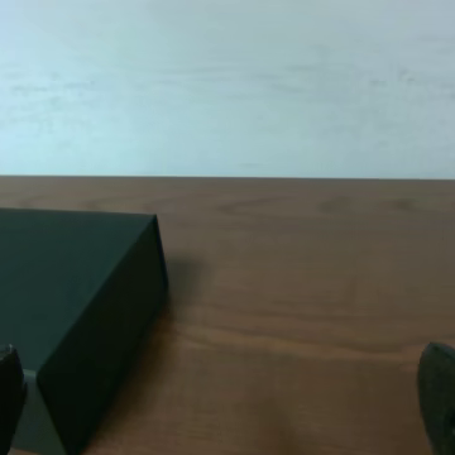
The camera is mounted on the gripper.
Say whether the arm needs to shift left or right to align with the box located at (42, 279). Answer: I'd say left.
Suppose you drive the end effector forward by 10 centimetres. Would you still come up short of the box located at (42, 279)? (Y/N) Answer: Y.
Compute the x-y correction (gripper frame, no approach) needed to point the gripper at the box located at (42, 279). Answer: Go 12.4 centimetres left and 8.6 centimetres down.
